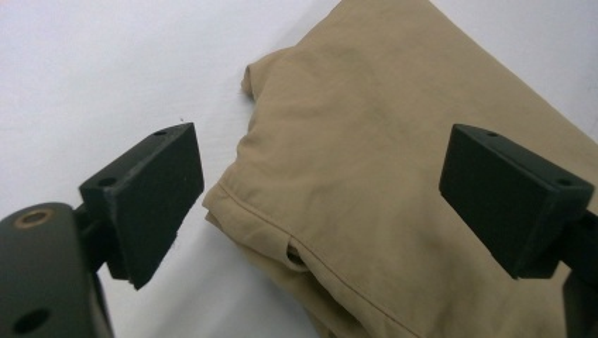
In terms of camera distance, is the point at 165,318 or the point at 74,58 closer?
the point at 165,318

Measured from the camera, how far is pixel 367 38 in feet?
0.430

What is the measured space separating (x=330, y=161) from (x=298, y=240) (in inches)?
1.33

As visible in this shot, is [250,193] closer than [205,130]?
Yes

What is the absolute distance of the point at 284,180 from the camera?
110 mm

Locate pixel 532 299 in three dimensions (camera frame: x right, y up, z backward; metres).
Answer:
(0.076, -0.042, -0.097)

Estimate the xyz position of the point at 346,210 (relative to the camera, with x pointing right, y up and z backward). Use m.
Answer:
(0.017, -0.015, -0.108)

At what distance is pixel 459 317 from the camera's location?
0.094m

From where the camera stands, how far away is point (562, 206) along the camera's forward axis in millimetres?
63

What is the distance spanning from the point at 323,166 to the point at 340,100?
31mm

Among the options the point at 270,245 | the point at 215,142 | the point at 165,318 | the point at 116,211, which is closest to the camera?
the point at 116,211

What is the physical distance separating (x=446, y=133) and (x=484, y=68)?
3.6 centimetres

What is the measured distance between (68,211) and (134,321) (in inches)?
3.35

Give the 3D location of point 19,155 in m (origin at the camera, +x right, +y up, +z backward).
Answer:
(-0.134, 0.006, -0.145)

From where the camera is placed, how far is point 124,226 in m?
0.067

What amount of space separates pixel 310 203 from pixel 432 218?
0.044 metres

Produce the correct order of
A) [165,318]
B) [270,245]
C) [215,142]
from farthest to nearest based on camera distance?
[215,142], [165,318], [270,245]

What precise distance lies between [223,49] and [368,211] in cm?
13.0

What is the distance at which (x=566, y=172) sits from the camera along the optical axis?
6.8 centimetres

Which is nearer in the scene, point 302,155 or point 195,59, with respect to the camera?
point 302,155

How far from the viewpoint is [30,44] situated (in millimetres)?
166

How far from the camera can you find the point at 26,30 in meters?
0.168

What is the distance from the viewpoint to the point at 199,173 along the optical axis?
10.8 centimetres
